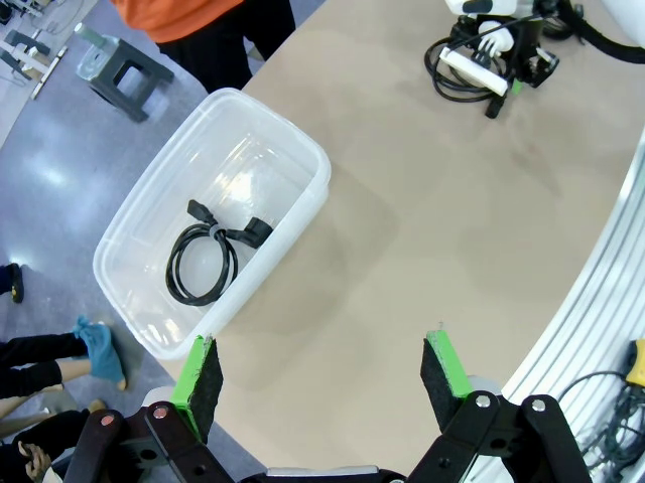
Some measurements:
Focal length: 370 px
Camera-to-stored coil at x=214, y=237 range? Report lengths in inches. Tell me briefly.

Roughly 19.5 inches from the viewpoint.

Camera-to-spot at pixel x=126, y=328 range? Report lengths in inches. Tell me briefly.

Roughly 62.3 inches from the viewpoint.

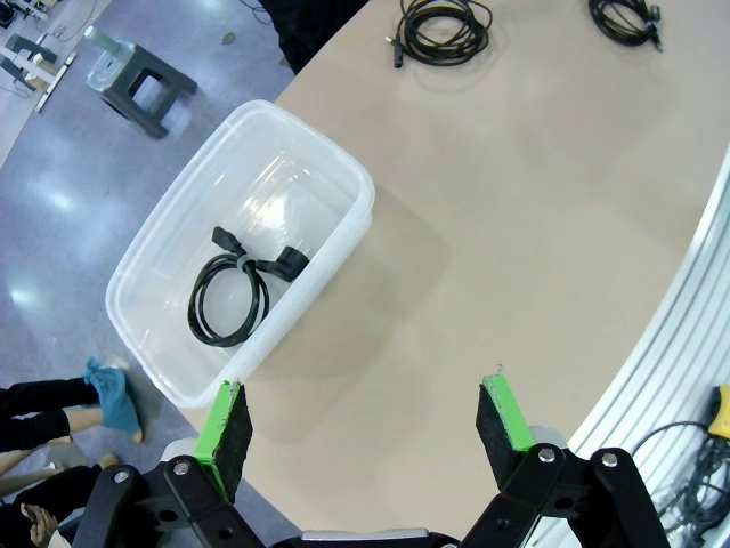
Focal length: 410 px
Camera-to-spot at pixel x=232, y=96 range? Report lengths in inches. Tell me briefly.

Roughly 65.6 inches from the viewpoint.

Camera-to-spot at pixel x=500, y=145 range? Report lengths in inches. Tell me briefly.

Roughly 19.4 inches from the viewpoint.

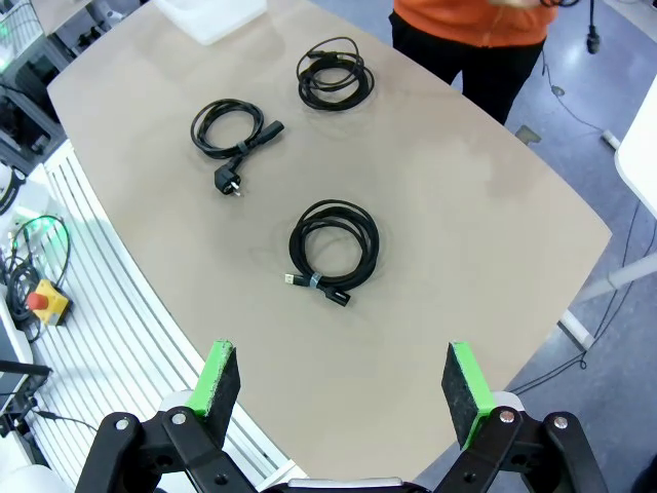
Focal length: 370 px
Camera-to-plug at x=231, y=129 range? Report lengths in inches. Tell me briefly.

Roughly 24.0 inches from the viewpoint.

Camera-to-spot at pixel x=215, y=247 range? Report lengths in inches. Tell me briefly.

Roughly 21.7 inches from the viewpoint.

